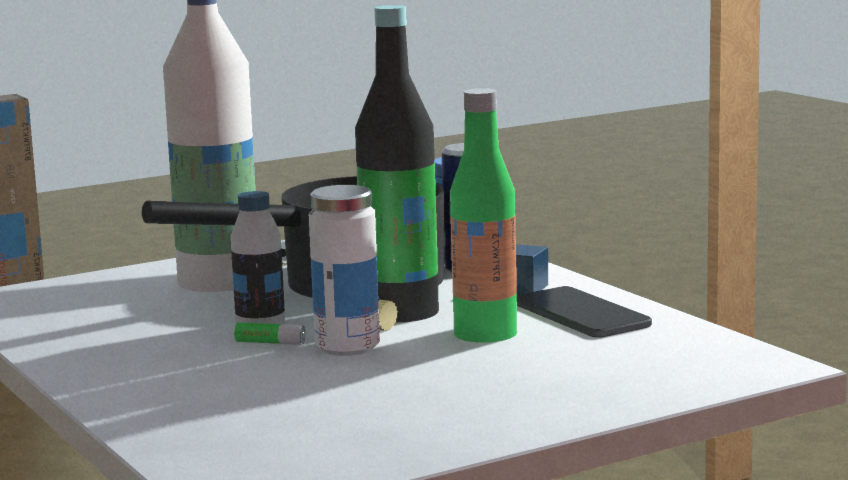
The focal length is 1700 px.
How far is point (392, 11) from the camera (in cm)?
160.3
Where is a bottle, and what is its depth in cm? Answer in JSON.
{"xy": [207, 140], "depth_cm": 174.1}
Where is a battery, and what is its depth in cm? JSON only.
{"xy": [270, 333], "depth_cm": 159.1}
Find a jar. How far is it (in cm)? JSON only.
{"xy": [344, 270], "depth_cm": 153.3}
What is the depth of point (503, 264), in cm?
157.1
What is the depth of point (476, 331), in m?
1.58
